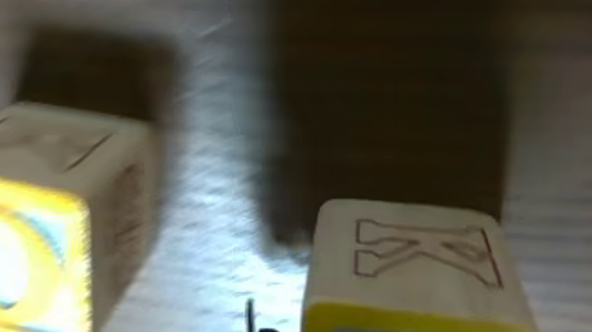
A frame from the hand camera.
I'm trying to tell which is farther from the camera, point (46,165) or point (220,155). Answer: point (220,155)
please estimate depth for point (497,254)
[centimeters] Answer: 9.3 cm
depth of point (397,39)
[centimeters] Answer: 9.4 cm
